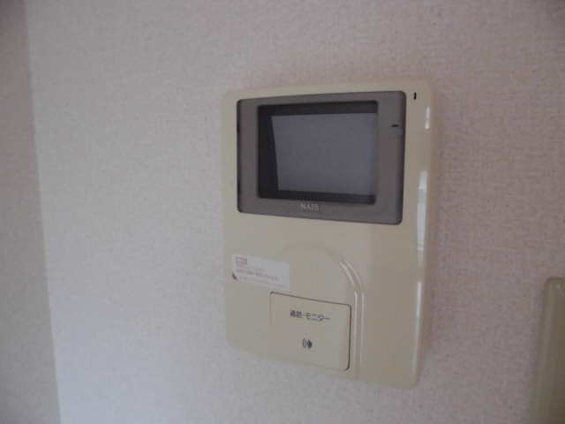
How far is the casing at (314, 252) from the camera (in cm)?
33.7
